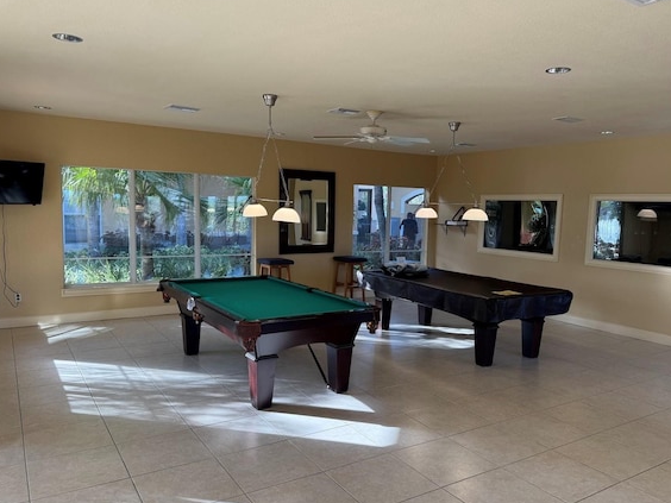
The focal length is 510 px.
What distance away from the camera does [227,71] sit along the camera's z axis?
417 cm

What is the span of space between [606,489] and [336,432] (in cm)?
177

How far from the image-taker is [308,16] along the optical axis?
2.91m

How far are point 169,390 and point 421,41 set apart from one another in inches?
136

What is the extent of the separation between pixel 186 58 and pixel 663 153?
5825mm

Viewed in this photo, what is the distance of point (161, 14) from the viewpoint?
2971 millimetres

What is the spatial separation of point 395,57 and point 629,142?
4689mm

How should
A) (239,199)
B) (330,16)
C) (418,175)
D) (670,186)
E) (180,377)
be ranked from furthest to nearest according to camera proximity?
1. (418,175)
2. (239,199)
3. (670,186)
4. (180,377)
5. (330,16)

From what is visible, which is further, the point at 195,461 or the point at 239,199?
the point at 239,199

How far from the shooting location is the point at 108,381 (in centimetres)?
469

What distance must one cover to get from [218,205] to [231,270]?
1035mm

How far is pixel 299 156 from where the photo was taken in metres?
8.31

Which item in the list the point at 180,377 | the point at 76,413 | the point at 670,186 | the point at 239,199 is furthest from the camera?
the point at 239,199

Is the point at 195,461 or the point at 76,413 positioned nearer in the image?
the point at 195,461

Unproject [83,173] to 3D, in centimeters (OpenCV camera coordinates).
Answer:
(-332, -104, 695)

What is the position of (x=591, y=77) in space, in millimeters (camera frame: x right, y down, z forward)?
(1975, -1337, 3927)

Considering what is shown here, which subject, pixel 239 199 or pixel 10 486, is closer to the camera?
pixel 10 486

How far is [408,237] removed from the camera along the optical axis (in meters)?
9.86

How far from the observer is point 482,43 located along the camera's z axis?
10.6 feet

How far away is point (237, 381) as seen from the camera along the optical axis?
15.6 feet

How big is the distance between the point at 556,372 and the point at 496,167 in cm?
441

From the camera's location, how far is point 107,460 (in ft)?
10.7

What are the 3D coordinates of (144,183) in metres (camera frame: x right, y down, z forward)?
(-2.66, -0.94, 7.31)
